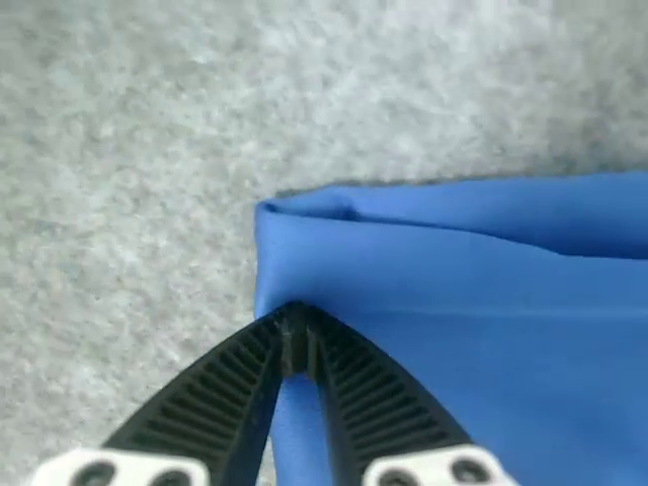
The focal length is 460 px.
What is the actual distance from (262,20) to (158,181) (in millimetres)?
42

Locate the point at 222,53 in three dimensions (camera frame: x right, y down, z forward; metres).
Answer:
(-0.023, -0.040, 0.096)

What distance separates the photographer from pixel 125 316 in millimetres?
117

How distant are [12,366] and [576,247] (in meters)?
0.149

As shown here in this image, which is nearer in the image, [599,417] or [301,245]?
[301,245]

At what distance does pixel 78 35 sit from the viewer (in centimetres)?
9.4

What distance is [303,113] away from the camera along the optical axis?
0.101 metres

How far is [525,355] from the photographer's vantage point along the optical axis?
0.392 feet

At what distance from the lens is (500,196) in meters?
0.107

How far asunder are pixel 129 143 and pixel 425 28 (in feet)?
0.225

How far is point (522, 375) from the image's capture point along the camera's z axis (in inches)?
4.75

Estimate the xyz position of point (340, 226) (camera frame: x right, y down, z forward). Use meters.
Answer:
(0.002, -0.004, 0.105)

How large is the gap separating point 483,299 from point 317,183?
50mm

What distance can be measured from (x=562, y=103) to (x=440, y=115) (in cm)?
2.7

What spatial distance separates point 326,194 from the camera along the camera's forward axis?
106mm

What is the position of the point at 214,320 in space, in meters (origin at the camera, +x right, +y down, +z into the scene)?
(-0.031, 0.020, 0.118)

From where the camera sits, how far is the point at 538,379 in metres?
0.122

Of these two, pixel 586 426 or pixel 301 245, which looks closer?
pixel 301 245

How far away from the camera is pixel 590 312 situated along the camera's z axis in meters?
0.120

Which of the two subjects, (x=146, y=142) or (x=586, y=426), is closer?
(x=146, y=142)

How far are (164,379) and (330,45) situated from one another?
9.5 centimetres
